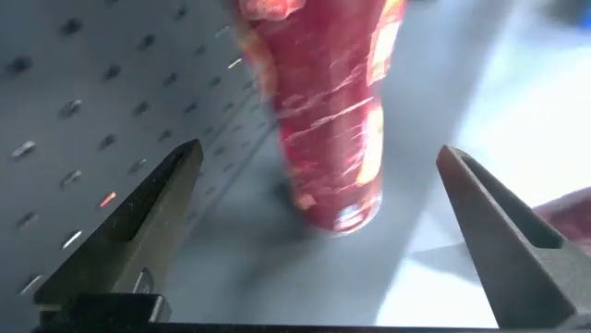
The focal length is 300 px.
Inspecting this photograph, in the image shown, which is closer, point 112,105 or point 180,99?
point 112,105

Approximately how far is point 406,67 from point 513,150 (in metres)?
0.130

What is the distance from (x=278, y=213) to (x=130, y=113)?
131 mm

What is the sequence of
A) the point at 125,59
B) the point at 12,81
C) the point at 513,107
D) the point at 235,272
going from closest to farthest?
the point at 12,81 < the point at 125,59 < the point at 235,272 < the point at 513,107

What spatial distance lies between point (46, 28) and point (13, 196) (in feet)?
0.226

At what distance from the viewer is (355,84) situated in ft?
0.351

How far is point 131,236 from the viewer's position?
0.079m

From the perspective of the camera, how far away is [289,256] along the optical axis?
0.222 metres

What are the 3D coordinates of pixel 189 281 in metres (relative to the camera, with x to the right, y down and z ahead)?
(-0.078, 0.083, 0.221)

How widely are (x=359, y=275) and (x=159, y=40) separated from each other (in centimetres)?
18.9

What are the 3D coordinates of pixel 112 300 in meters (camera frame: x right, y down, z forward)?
(-0.038, 0.027, 0.062)

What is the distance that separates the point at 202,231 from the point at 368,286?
0.134 meters

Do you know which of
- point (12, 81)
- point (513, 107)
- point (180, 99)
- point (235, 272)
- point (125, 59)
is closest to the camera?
point (12, 81)

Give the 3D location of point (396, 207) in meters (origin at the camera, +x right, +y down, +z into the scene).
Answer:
(0.081, 0.030, 0.234)

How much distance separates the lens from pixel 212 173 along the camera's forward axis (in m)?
0.234

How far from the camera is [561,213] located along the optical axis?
16.4 cm

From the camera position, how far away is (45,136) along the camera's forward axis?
12.3 cm

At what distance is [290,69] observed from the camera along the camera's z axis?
105 millimetres

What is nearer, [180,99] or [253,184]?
[180,99]

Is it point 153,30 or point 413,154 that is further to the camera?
point 413,154

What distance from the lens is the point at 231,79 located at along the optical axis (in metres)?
0.209

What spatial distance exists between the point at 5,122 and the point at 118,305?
0.098m

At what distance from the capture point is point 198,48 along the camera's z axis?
0.569 feet
